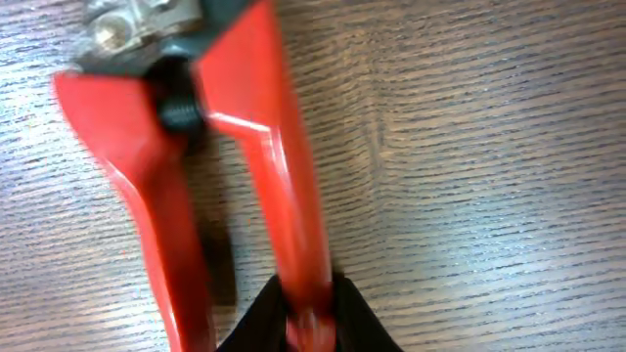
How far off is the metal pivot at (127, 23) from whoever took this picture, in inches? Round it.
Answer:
3 in, roughly.
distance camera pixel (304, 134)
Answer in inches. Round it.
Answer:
Maybe 3 in.
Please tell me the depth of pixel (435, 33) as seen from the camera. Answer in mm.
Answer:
It's 78 mm away.
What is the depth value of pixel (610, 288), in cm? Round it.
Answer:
Approximately 10 cm.
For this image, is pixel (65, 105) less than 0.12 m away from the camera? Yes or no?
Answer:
yes
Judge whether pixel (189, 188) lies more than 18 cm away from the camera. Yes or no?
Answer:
no
